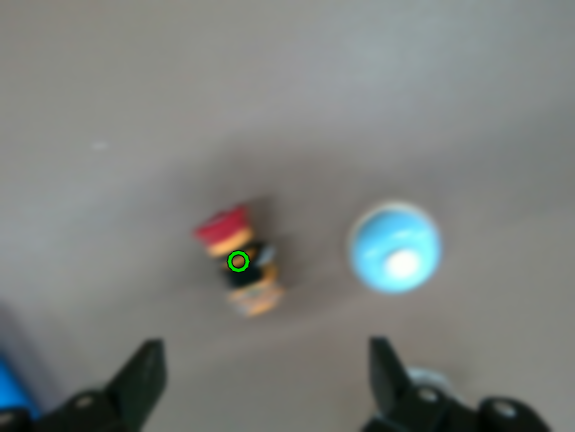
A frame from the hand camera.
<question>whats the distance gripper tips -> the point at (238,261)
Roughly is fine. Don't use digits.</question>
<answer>ten centimetres</answer>
